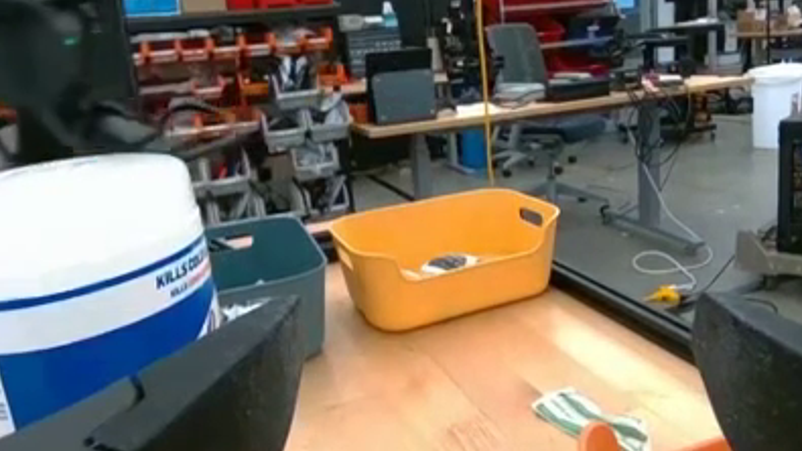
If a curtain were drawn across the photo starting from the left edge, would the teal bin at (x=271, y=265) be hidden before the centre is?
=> yes
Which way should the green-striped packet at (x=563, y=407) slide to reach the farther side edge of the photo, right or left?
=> left
